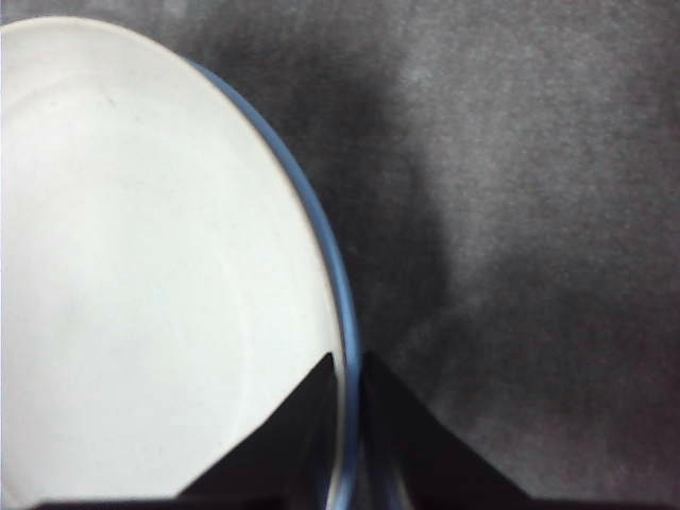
(1) What depth would a depth sensor at the camera report for the spot at (x=449, y=461)? Answer in cm. Number only.
Solution: 7
(2) Report the depth value at the spot at (x=372, y=300). Answer in cm. Number only.
Solution: 15
(3) Give me the depth of the spot at (x=303, y=271). Answer in cm. Number only.
Solution: 14
(4) I'm trying to tell which is farther from the camera, the spot at (x=453, y=190) or the spot at (x=336, y=132).
Solution: spot at (x=336, y=132)
